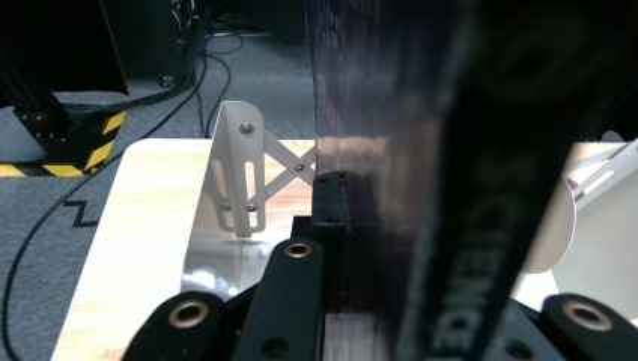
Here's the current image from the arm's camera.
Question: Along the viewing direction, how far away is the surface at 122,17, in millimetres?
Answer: 1204

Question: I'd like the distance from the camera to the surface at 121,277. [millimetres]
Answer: 289

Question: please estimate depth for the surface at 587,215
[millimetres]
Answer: 311

